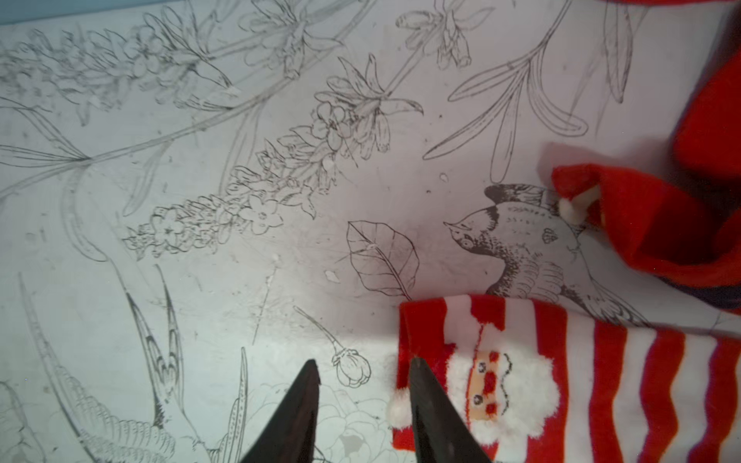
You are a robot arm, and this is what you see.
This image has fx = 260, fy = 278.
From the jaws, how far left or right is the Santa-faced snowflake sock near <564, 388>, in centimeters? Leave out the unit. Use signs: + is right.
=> +10.3
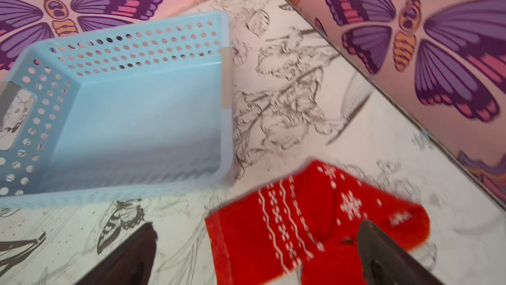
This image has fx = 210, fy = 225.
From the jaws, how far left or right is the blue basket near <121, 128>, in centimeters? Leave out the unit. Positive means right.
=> -20.5
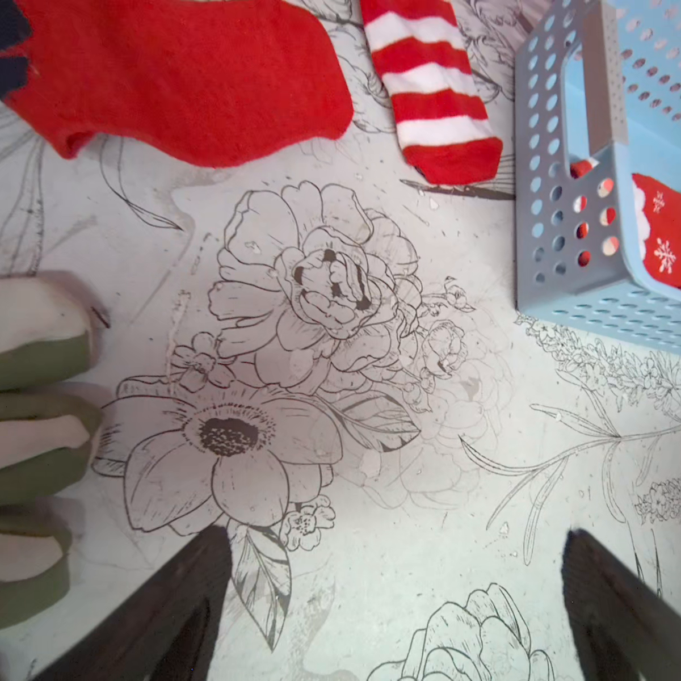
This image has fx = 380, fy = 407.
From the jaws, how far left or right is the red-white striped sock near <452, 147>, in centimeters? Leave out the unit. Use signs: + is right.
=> +3.3
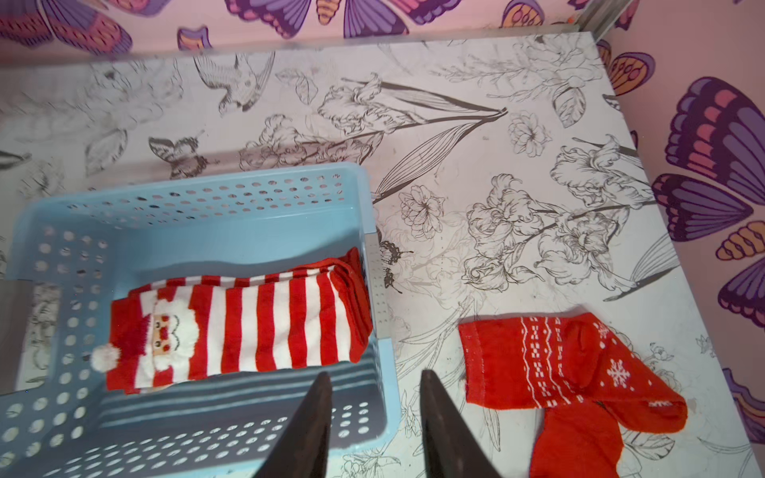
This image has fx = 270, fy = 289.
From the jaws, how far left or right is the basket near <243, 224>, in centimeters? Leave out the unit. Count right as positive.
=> -15.5
